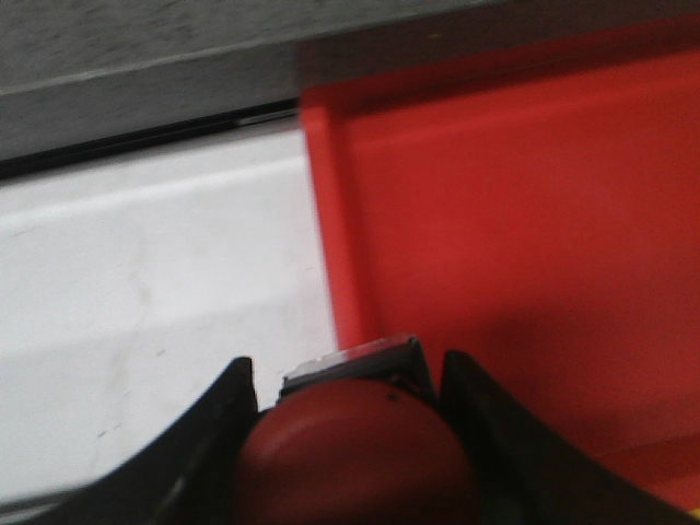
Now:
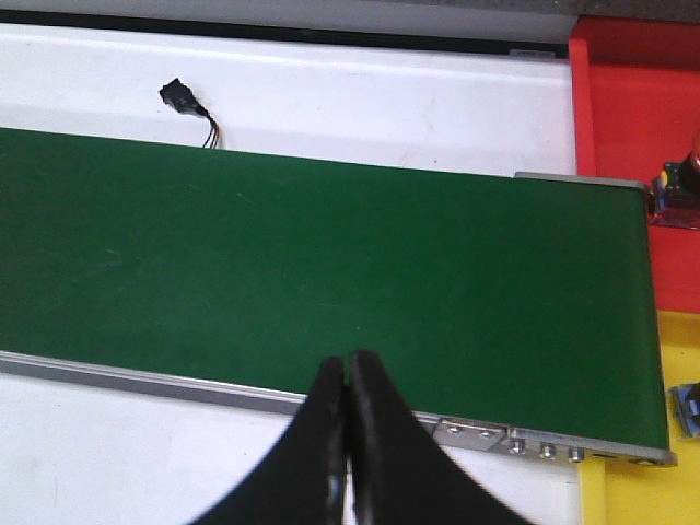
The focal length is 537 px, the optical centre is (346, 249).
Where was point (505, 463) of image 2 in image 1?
out of view
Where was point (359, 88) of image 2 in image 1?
[31, 254]
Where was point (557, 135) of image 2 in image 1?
[322, 254]
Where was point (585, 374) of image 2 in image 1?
out of view
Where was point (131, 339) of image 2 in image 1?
out of view
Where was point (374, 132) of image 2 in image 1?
[68, 328]
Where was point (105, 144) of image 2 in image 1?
out of view
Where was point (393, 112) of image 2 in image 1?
[88, 282]
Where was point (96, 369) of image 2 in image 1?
out of view
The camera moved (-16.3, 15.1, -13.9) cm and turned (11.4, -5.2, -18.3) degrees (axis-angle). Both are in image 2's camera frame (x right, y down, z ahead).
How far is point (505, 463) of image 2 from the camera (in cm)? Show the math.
Same point in image 1: out of view, so can't triangulate
Depth ≈ 32.4 cm
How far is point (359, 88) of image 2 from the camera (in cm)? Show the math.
Same point in image 1: (31, 254)
Lens distortion: small
Without the rotation = (31, 254) rotated by (-11.4, 5.2, 18.3) degrees = (89, 269)
Shift in x = 89 − 359 = -270 px
Pixels from centre = 89 − 346 = -257 px
Depth = (focal length × move right − pixels from centre × move ahead) ÷ shift = (537 × (-16.3) − (-257) × (-13.9)) ÷ (-270) = (-8753.1 − 3572.3) ÷ (-270) = -12325.4 ÷ (-270) = 45.6 cm
